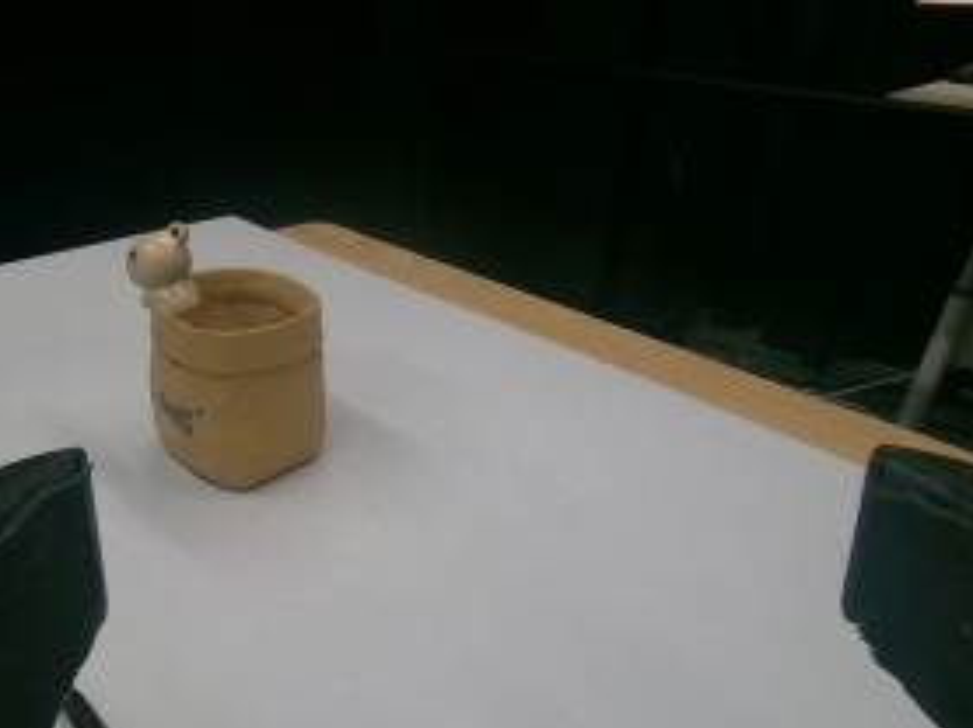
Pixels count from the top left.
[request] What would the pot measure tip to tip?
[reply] About 10.5 cm.
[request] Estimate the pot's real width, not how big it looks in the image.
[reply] About 7.4 cm.
